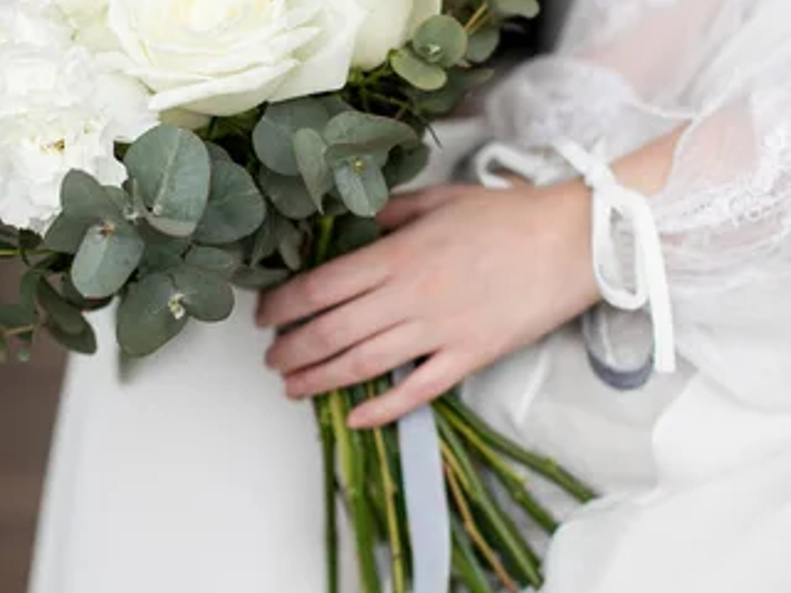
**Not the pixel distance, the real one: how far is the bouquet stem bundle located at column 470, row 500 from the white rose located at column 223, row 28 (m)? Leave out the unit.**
0.30

